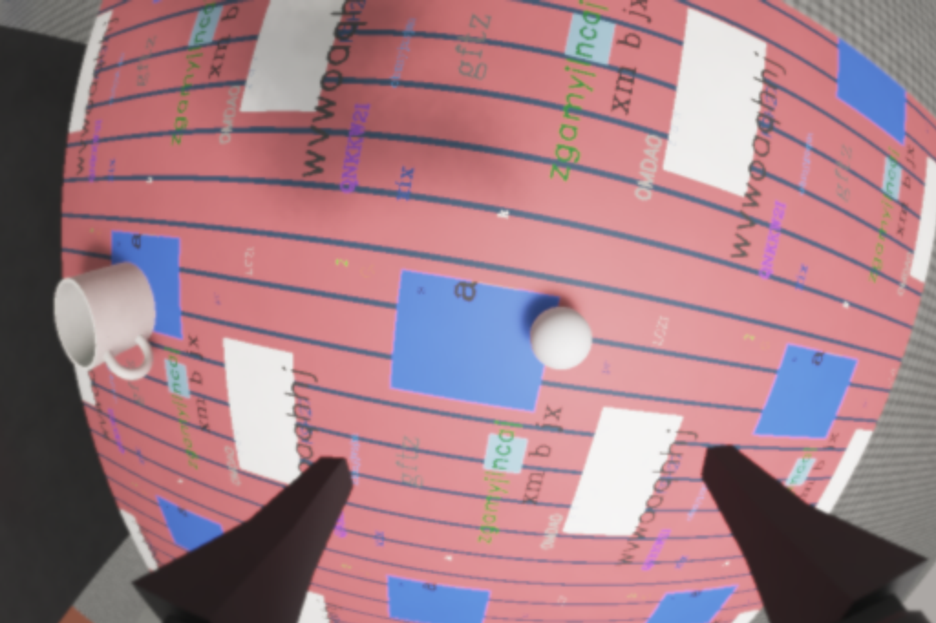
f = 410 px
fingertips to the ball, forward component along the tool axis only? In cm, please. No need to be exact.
approx. 16 centimetres
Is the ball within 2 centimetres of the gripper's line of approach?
no
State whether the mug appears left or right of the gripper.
left
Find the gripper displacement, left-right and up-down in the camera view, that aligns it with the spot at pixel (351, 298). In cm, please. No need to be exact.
left by 13 centimetres, up by 0 centimetres
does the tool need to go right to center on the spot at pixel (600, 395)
yes
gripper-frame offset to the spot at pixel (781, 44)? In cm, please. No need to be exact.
right by 22 centimetres, up by 22 centimetres, forward by 21 centimetres
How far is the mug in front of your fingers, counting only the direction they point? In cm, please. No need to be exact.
approx. 14 centimetres
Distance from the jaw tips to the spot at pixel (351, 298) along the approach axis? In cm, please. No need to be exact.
approx. 20 centimetres
